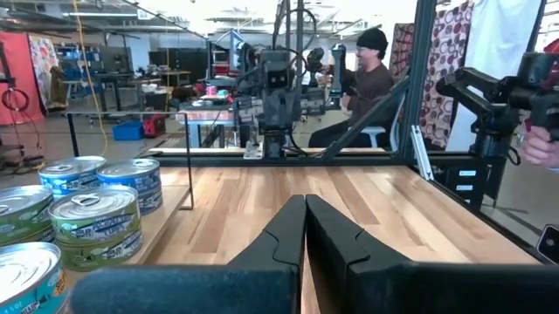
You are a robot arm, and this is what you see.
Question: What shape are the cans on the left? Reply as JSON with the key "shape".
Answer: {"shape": "cylinder"}

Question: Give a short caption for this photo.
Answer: Robot gripper over a wooden table in a workshop

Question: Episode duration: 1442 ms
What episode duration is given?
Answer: 1442 ms

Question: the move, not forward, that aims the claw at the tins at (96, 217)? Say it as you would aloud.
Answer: Left by twenty centimetres, down by ten centimetres.

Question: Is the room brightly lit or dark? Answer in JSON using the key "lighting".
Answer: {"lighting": "brightly lit"}

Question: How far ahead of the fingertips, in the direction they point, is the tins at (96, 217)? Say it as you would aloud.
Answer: Fifteen centimetres.

